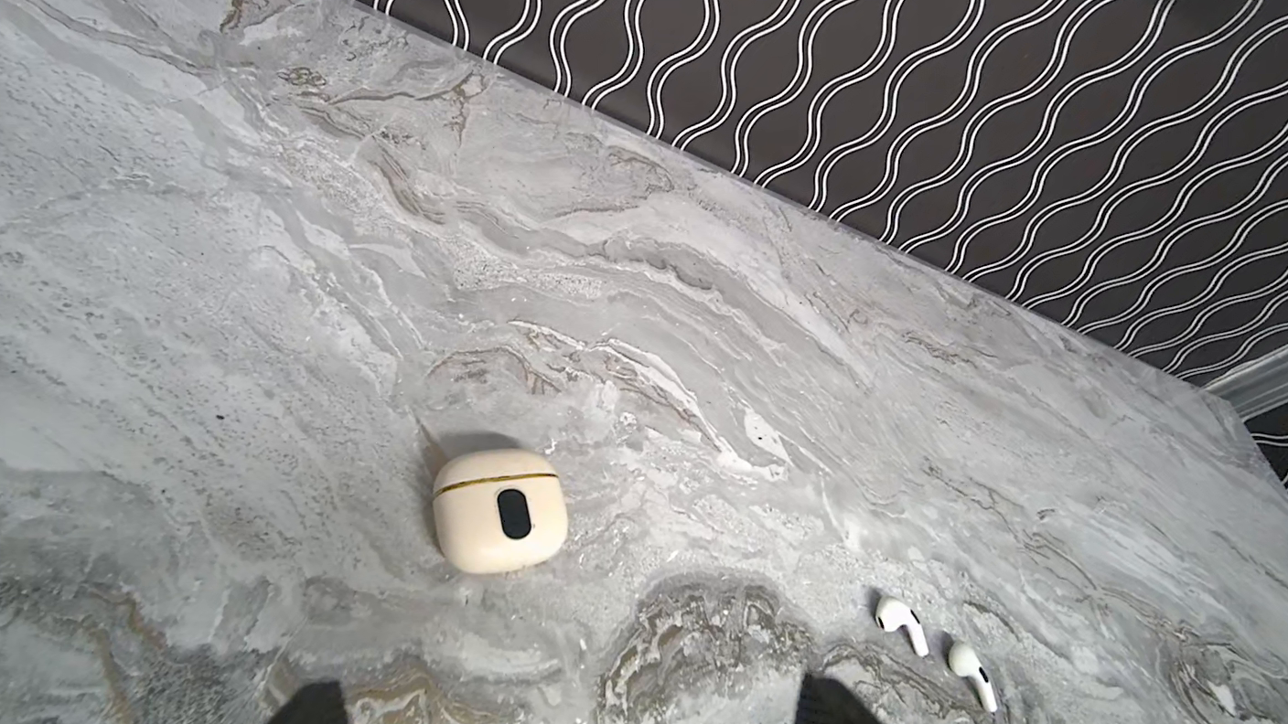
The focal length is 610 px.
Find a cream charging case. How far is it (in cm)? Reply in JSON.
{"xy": [497, 492], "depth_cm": 24.2}
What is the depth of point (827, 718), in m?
0.087
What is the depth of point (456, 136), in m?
0.377
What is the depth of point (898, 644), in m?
0.315
